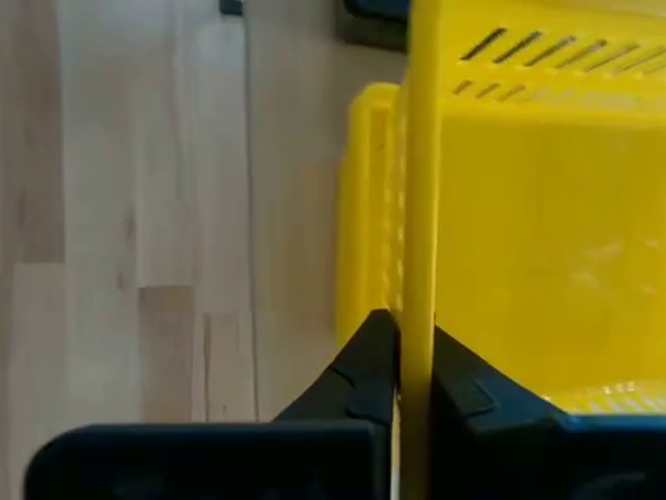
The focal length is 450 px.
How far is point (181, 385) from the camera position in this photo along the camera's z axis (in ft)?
1.09

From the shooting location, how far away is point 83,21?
310 mm

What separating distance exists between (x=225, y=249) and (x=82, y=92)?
0.14 metres

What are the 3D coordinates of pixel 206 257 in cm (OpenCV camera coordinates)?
(-9.3, 0.6, 33.7)

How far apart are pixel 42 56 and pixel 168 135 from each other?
0.295 ft

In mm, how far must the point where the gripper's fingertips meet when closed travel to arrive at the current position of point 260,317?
254

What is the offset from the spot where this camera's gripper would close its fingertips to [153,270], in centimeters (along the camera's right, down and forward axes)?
(-14.3, -0.5, 21.8)

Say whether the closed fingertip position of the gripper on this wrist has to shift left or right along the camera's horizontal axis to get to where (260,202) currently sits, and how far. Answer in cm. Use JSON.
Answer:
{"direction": "left", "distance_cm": 7.1}

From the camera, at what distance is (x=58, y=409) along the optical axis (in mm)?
310

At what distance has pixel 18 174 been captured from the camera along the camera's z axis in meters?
0.30

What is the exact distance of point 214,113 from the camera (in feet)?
1.10

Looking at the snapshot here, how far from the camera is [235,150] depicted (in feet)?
1.12

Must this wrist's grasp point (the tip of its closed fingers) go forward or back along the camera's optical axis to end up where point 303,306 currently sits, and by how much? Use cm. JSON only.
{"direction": "forward", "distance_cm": 25.1}

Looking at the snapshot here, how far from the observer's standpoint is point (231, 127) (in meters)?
0.34

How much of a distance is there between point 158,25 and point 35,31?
0.08 metres

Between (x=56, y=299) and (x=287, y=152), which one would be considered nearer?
(x=56, y=299)

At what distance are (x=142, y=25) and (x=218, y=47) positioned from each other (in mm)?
52

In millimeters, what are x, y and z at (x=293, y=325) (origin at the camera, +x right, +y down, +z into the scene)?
(-31, 60, 358)

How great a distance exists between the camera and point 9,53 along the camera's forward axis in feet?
0.98

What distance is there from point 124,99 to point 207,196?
86mm

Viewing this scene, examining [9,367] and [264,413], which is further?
[264,413]

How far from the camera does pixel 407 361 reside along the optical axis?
0.264 ft

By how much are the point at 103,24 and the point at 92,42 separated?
15 mm

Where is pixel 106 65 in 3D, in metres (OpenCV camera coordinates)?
(-0.155, -0.126, 0.314)
